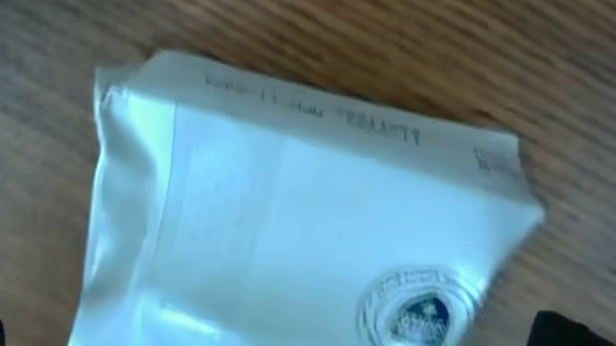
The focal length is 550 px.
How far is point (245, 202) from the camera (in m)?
0.099
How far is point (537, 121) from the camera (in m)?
0.111
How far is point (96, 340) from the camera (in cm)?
11.6
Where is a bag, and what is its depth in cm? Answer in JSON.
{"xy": [311, 215], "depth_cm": 9.7}
